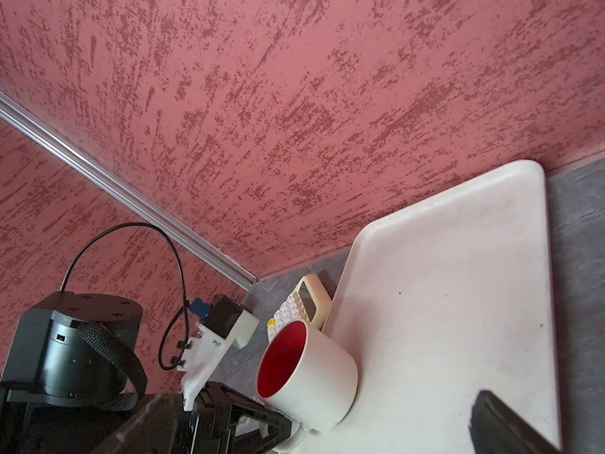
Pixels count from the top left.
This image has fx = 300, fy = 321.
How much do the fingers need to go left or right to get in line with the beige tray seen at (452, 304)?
Right: 5.3 inches
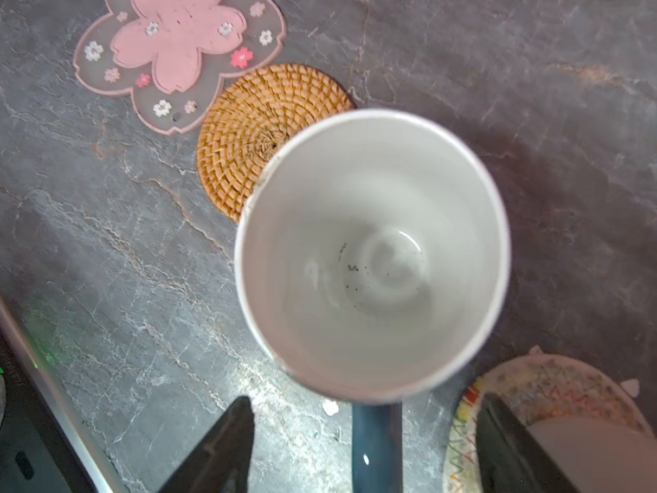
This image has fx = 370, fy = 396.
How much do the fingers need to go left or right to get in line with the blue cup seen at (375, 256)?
Right: 0.4 inches
